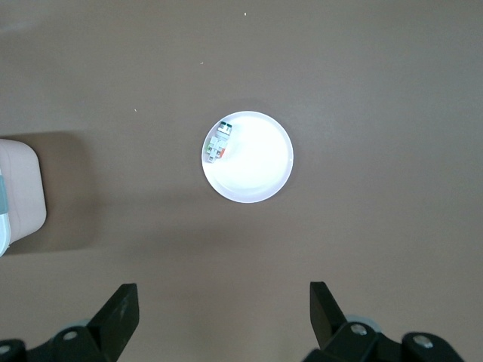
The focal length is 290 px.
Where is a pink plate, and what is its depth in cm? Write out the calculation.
Pixel: (260, 170)
Endpoints: (201, 157), (293, 157)
Span in the image = 293 - 201 = 92 px
True span ≈ 18.6 cm
Distance = focal length * true span / span in the image = 290 * 18.6 / 92 = 58.6 cm
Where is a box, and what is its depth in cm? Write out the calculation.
Pixel: (19, 192)
Endpoints: (23, 143), (23, 237)
Span in the image = 237 - 143 = 94 px
True span ≈ 18.7 cm
Distance = focal length * true span / span in the image = 290 * 18.7 / 94 = 57.7 cm
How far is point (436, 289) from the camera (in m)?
0.627
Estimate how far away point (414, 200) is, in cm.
60.8
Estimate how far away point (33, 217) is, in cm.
58.3
